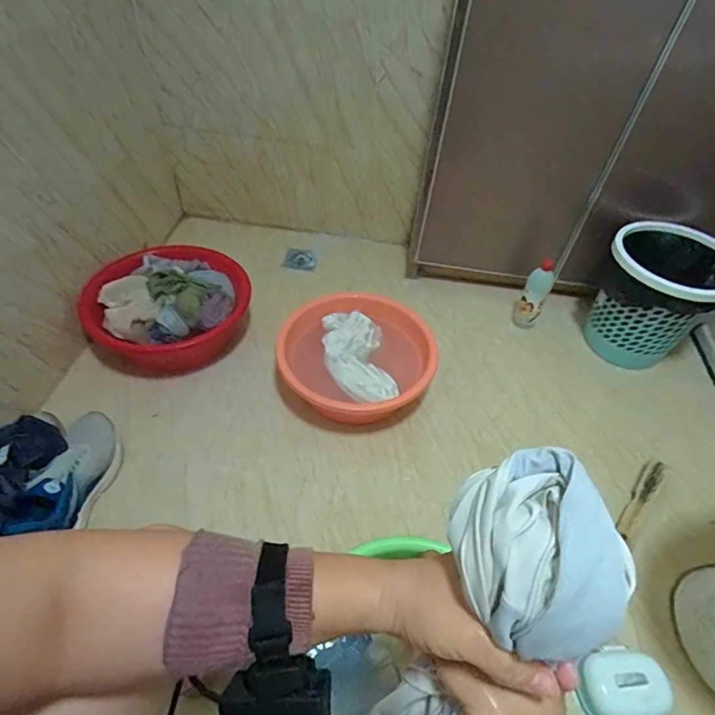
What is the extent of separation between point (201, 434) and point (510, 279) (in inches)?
35.45

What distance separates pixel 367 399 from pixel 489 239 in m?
0.600

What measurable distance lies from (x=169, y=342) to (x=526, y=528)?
2.975ft

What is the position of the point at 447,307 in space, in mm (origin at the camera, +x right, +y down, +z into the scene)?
(243, -136, 1242)

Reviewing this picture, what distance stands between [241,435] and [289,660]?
27.55 inches

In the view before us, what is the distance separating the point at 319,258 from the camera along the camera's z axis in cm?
141.5

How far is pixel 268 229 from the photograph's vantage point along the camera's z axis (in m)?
1.497

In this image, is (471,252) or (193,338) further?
(471,252)

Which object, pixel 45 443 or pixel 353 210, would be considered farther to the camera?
pixel 353 210

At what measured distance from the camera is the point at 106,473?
0.850 metres

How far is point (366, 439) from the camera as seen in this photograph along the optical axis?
3.178 feet

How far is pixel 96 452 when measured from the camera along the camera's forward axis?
2.805 feet

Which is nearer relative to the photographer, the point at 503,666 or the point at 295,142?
the point at 503,666

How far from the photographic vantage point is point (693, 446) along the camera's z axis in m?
0.956

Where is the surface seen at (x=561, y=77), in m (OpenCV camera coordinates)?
(0.429, -0.588, 0.959)

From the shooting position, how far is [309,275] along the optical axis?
53.41 inches

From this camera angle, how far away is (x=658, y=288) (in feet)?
3.190

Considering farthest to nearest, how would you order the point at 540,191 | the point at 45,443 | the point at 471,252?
the point at 471,252 > the point at 540,191 > the point at 45,443

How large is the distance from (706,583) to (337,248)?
1173 mm

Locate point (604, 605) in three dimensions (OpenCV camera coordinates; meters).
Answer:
(0.135, 0.136, 0.250)

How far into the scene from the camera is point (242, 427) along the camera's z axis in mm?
985

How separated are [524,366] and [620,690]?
674 mm

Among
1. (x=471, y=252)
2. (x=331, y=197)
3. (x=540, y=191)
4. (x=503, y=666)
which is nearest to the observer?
(x=503, y=666)
